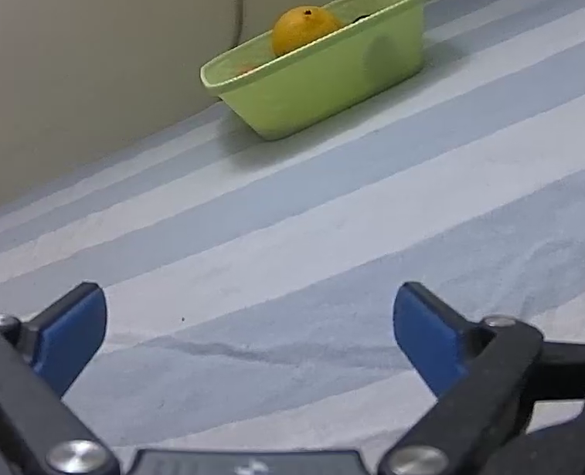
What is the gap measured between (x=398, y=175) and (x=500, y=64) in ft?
0.414

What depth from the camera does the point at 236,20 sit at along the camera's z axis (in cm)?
55.6

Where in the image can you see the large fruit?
(307, 29)

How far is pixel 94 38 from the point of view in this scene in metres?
0.552

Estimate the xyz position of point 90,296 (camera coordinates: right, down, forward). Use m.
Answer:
(-0.044, 0.014, 0.123)

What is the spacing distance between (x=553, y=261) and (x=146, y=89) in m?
0.493

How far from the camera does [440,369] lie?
0.368ft

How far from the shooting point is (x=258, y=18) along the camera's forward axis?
1.827 ft

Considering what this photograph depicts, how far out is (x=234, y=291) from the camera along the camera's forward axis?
0.886 feet

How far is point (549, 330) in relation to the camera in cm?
17.5

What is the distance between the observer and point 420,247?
23.9 centimetres

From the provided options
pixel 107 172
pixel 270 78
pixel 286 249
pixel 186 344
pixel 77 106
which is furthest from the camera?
pixel 77 106

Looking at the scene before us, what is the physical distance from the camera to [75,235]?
1.368 feet

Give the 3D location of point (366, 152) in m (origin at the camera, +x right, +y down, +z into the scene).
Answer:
(0.043, -0.048, 0.327)

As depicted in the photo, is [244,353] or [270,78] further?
[270,78]

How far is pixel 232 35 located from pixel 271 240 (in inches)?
13.56

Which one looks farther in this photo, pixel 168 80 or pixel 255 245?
pixel 168 80

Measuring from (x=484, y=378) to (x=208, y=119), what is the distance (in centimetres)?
49.9
